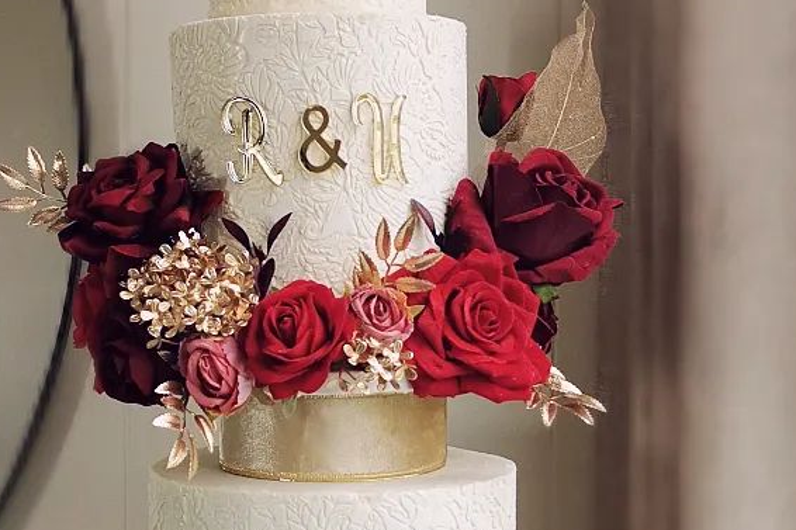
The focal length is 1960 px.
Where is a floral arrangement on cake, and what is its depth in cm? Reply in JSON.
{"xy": [314, 331], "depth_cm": 94.5}
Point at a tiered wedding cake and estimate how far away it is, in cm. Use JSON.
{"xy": [329, 481], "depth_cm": 100.5}
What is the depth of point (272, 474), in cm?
101.2
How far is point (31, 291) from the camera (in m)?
1.325
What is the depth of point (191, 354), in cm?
96.3
